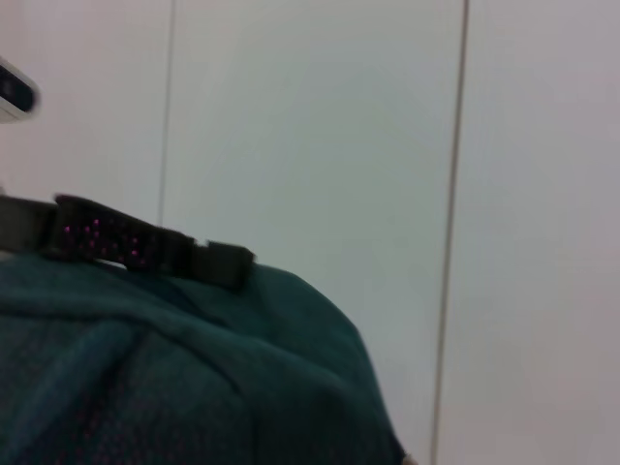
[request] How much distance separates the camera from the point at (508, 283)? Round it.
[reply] 0.44 metres
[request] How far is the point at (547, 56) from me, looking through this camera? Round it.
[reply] 0.43 metres
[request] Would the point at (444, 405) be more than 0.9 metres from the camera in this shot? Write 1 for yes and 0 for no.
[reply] 0
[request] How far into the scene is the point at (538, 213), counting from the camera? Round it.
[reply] 0.43 metres
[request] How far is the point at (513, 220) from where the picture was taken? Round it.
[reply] 0.44 metres
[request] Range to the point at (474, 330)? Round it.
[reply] 0.45 metres
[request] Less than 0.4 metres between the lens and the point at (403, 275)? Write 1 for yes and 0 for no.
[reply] 0
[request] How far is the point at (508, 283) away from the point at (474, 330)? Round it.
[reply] 0.05 metres
